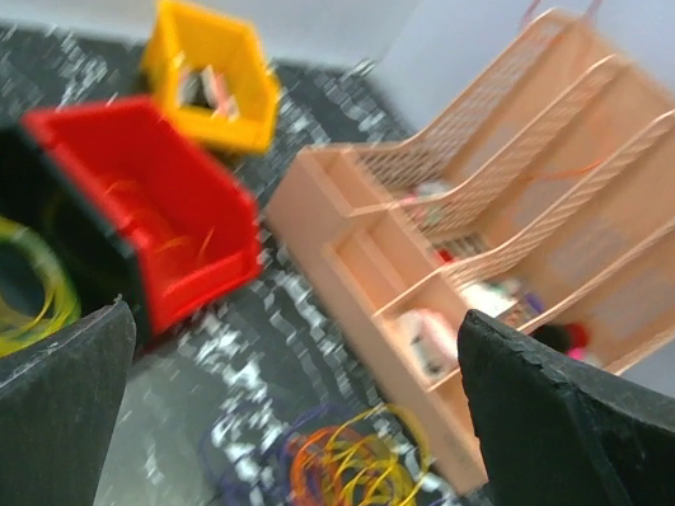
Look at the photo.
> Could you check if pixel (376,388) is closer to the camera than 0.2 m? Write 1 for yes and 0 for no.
0
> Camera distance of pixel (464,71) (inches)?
34.8 in
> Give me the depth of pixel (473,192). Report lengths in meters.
0.660 m
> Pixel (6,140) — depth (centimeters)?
37.3 cm
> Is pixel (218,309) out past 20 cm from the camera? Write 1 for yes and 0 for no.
1
